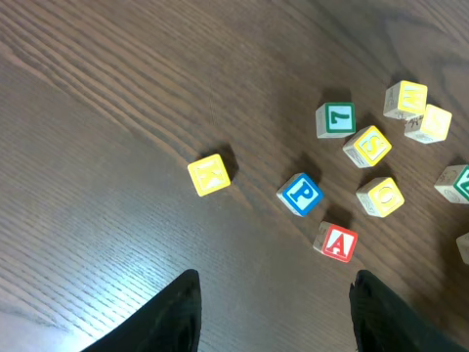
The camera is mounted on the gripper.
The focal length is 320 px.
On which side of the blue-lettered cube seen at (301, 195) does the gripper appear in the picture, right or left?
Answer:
left
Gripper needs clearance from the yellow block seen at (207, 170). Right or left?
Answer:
right
